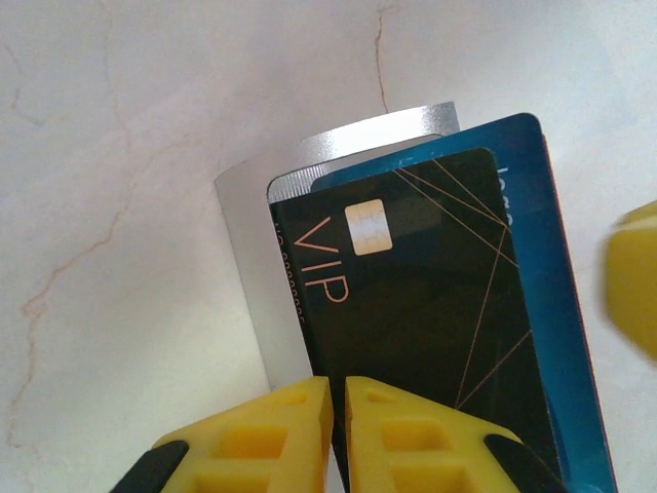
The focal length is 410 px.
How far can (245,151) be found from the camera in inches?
4.34

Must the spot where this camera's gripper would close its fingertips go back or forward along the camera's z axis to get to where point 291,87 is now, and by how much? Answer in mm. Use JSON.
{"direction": "forward", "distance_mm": 23}

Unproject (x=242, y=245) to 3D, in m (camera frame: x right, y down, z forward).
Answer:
(-0.023, 0.000, 0.108)

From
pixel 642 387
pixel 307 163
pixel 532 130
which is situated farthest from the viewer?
pixel 642 387

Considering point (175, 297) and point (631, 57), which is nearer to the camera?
point (175, 297)

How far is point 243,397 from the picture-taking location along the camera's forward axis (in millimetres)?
108

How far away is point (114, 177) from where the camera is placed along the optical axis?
0.10 metres

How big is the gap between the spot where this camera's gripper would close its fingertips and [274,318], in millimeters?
28

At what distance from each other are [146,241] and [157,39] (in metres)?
0.05

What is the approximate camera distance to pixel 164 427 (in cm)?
9.9

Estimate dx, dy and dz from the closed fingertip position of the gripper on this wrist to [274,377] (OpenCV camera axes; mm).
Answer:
(-17, 1, 18)

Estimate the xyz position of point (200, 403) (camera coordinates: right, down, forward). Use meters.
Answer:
(-0.033, 0.040, 0.103)

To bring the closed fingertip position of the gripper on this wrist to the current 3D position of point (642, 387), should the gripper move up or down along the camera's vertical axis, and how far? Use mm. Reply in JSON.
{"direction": "down", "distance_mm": 31}

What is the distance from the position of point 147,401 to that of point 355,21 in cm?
12.4

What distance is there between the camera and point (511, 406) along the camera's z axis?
82 millimetres

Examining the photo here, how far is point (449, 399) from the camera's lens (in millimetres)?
86

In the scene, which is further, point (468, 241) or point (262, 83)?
point (262, 83)

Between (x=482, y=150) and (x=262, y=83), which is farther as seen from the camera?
(x=262, y=83)

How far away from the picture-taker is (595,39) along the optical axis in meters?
0.18

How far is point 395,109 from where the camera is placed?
132 mm

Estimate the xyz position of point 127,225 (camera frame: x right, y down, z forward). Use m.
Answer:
(-0.049, -0.005, 0.097)

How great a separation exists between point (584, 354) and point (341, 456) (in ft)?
0.18

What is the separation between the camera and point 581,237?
172mm

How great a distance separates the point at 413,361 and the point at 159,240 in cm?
6.7

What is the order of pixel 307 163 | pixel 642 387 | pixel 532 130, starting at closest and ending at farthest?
pixel 532 130
pixel 307 163
pixel 642 387

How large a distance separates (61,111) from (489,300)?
4.07 inches

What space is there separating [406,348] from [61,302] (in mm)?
78
